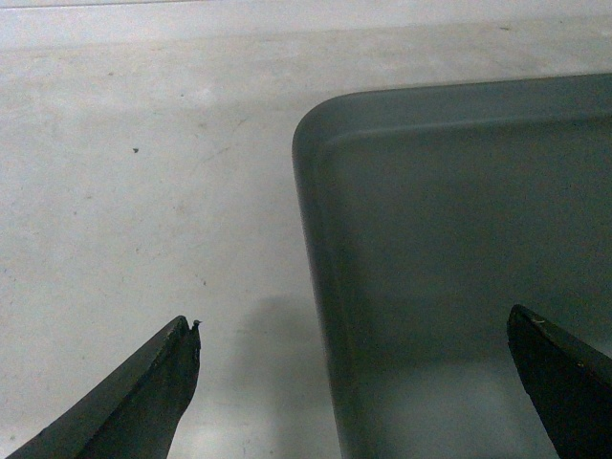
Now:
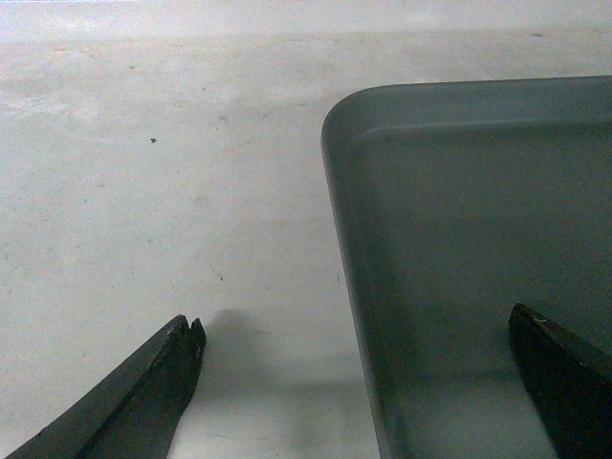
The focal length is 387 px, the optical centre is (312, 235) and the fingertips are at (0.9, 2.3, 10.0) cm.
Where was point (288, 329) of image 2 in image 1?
[267, 328]
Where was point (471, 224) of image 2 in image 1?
[441, 224]
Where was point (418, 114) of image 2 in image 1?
[386, 118]
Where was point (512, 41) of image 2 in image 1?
[480, 36]
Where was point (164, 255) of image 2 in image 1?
[152, 263]
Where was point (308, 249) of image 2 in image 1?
[284, 253]
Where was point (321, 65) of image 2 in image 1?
[296, 67]
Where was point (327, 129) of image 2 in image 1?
[297, 140]
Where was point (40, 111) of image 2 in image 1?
[24, 122]
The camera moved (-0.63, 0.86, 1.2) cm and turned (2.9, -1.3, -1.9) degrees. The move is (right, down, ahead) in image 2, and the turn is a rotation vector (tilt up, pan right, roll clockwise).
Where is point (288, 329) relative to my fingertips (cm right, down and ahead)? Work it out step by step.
Match in image 1: (267, 328)
Lens distortion: small
Without the rotation = (267, 328) rotated by (-2.9, 1.3, 1.9) degrees = (272, 347)
Shift in y = 347 − 329 = 18 px
Pixels from centre = 347 − 235 = 112 px
Depth = (focal length × move down − pixels from centre × move ahead) ÷ shift = (387 × 0.86 − 112 × 1.2) ÷ 18 = (332.82 − 134.4) ÷ 18 = 198.42 ÷ 18 = 11.0 cm
Right of the camera = (x − centre x) × depth ÷ focal length = (288 − 312) × 11.0 ÷ 387 = -0.7 cm
Down from the camera = (y − centre y) × depth ÷ focal length = (329 − 235) × 11.0 ÷ 387 = 2.7 cm
Offset = (right, down, depth) − fingertips = (-0.7, 2.7, 11.0) − (0.9, 2.3, 10.0) = (-1.6, 0.4, 1.0) cm
Is that point where the fingertips would close? maybe
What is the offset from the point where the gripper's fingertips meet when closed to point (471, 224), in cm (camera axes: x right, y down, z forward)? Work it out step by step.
Match in image 1: (441, 224)
Lens distortion: small
Without the rotation = (441, 224) rotated by (-2.9, 1.3, 1.9) degrees = (451, 248)
Shift in y = 248 − 224 = 24 px
Pixels from centre = 248 − 235 = 13 px
Depth = (focal length × move down − pixels from centre × move ahead) ÷ shift = (387 × 0.86 − 13 × 1.2) ÷ 24 = (332.82 − 15.6) ÷ 24 = 317.22 ÷ 24 = 13.2 cm
Right of the camera = (x − centre x) × depth ÷ focal length = (471 − 312) × 13.2 ÷ 387 = 5.4 cm
Down from the camera = (y − centre y) × depth ÷ focal length = (224 − 235) × 13.2 ÷ 387 = -0.4 cm
Offset = (right, down, depth) − fingertips = (5.4, -0.4, 13.2) − (0.9, 2.3, 10.0) = (4.5, -2.7, 3.2) cm
Is that point where the fingertips would close? no
